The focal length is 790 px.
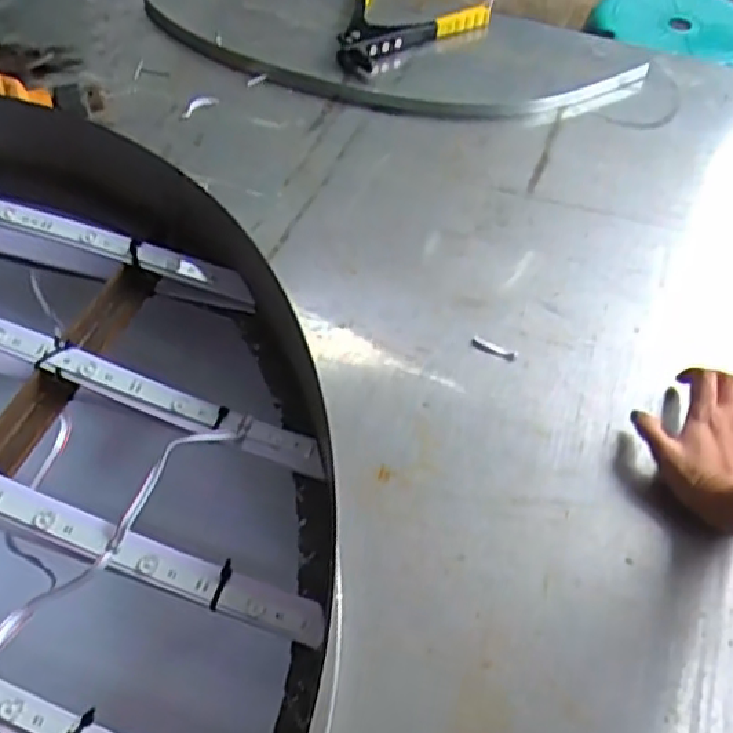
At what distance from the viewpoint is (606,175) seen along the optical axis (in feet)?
3.107

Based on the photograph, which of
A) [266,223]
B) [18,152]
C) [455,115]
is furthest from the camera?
[455,115]

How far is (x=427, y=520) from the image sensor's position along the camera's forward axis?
2.135ft

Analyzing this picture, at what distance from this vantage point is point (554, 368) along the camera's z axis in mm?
761

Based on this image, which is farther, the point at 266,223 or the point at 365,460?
the point at 266,223

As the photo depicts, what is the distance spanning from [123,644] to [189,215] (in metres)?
0.361

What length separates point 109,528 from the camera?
0.528 meters

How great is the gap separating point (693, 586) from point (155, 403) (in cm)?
44.2

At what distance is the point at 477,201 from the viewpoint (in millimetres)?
897

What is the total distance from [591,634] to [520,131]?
645mm

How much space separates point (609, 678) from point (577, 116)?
2.283ft

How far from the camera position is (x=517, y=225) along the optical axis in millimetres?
884

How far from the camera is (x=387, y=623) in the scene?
2.004 ft

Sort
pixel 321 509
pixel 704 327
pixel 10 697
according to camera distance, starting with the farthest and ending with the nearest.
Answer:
pixel 704 327
pixel 321 509
pixel 10 697

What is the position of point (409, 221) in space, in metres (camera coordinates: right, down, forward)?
(0.049, -0.164, 0.888)

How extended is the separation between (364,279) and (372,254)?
4.6cm

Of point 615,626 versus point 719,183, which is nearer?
point 615,626

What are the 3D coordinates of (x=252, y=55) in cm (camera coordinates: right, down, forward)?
(-16.0, -43.7, 110.4)

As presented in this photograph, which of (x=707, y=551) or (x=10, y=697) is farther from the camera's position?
(x=707, y=551)

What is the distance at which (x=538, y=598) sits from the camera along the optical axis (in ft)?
2.014

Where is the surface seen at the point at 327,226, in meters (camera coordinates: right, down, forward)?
(-0.044, -0.157, 0.883)

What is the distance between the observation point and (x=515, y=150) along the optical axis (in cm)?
98.9

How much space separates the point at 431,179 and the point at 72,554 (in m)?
0.594
